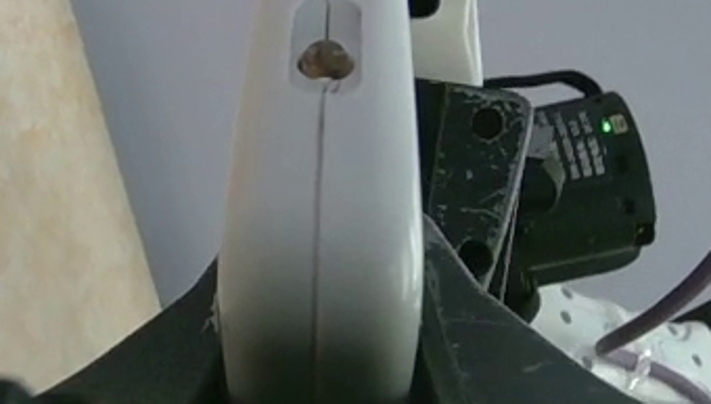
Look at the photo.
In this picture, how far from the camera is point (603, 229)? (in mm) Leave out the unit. 308
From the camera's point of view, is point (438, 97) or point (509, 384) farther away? point (438, 97)
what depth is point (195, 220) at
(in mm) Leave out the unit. 903
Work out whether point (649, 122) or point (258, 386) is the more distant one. point (649, 122)
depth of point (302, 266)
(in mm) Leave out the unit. 80
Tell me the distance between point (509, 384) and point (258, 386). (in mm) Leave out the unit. 24
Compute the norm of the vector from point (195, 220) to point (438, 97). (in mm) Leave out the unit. 706
